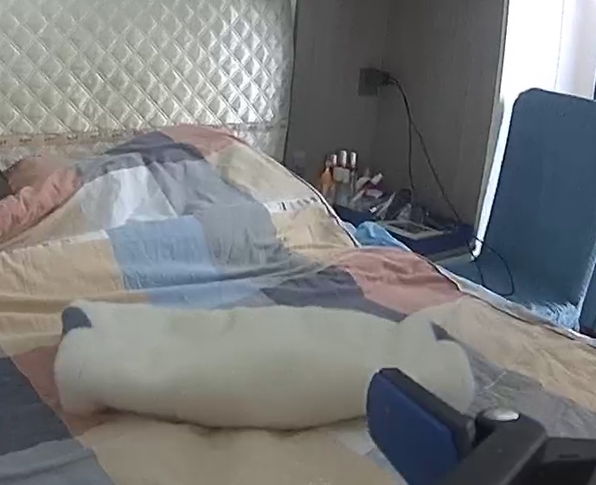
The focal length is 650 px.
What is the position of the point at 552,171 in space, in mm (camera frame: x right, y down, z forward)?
(717, -190, 1737)

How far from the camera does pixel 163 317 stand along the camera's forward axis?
796 mm

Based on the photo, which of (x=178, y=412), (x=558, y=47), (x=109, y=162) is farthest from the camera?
(x=558, y=47)

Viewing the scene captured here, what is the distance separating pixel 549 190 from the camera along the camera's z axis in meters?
1.740

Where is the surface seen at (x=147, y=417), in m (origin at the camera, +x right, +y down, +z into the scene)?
(-0.158, 0.188, 0.677)

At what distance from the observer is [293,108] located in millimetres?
1938

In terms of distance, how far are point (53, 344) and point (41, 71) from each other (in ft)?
2.709

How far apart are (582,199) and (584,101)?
0.894 feet

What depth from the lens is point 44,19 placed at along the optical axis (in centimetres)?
135.8

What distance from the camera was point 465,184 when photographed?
1.967 meters

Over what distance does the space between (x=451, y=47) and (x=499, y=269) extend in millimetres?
698

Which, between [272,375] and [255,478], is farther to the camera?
[272,375]

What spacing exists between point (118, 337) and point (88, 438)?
135mm

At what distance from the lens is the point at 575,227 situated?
1.666 m

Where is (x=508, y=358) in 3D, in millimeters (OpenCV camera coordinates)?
(304, 164, 897)

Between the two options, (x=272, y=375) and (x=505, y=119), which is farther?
(x=505, y=119)

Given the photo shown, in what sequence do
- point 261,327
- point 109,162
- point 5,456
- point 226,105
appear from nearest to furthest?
1. point 5,456
2. point 261,327
3. point 109,162
4. point 226,105

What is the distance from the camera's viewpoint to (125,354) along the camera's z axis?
2.260 feet

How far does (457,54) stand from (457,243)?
580 millimetres

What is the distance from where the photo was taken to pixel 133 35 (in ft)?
4.978

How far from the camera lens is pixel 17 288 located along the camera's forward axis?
34.54 inches

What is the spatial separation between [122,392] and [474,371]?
0.470 metres
